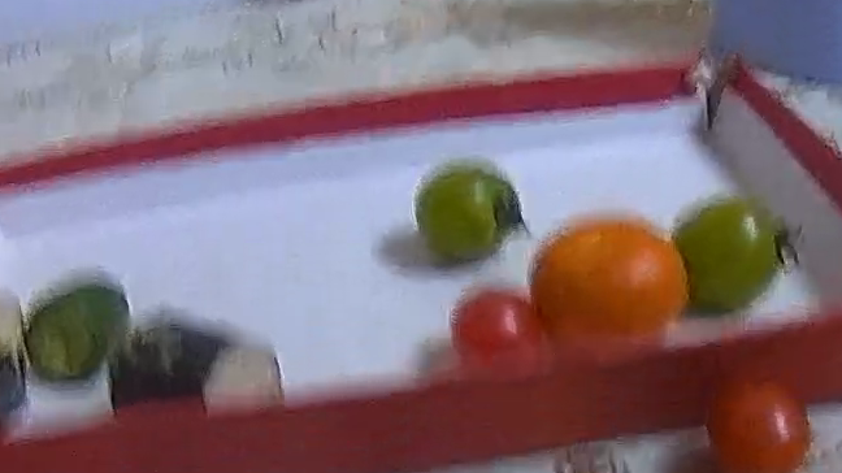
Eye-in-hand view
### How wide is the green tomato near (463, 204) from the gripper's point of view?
Looks like 3.4cm.

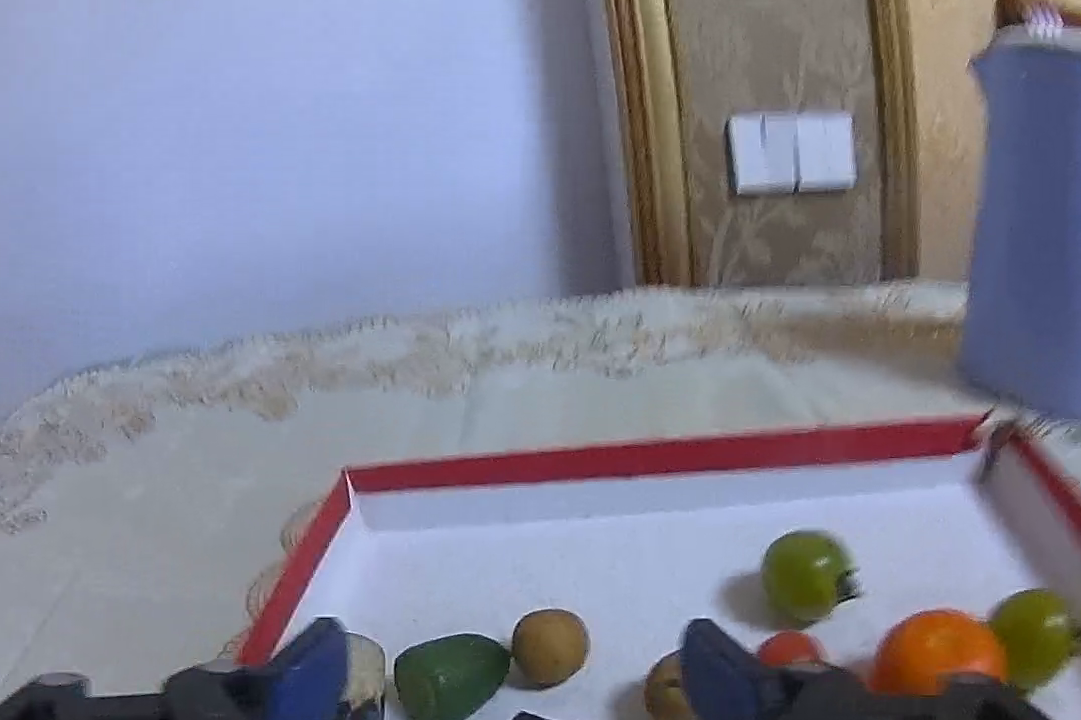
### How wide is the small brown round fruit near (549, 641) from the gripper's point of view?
Looks like 2.7cm.

